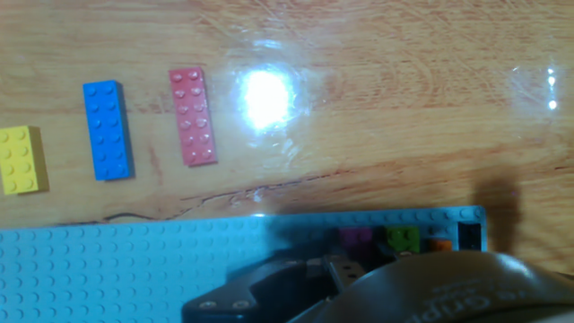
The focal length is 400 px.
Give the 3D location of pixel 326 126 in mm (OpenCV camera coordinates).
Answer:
(18, -20, 216)

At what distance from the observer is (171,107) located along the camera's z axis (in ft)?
0.695

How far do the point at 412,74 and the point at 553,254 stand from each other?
12.6cm

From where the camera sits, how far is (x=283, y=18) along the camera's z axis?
0.214 meters

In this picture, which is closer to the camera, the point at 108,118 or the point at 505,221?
the point at 108,118

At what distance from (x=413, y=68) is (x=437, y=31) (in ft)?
0.076

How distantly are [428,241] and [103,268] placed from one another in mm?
169

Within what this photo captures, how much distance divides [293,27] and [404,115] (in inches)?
2.96

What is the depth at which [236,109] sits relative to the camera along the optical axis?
213mm

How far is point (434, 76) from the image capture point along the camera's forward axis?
0.715 feet

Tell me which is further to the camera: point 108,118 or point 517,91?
point 517,91

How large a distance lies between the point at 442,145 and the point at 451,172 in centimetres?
1.5

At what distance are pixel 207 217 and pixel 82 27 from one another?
11.7 centimetres

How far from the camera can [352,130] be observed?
0.710ft

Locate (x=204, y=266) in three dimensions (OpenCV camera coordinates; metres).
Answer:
(-0.046, 0.053, 0.210)

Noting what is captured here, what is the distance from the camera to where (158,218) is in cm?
21.2

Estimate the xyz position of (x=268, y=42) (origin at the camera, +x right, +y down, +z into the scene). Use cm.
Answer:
(-1.3, -6.3, 21.3)

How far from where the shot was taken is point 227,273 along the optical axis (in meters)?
0.210

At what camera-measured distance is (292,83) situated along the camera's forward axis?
8.44 inches

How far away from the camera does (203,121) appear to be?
20.3cm
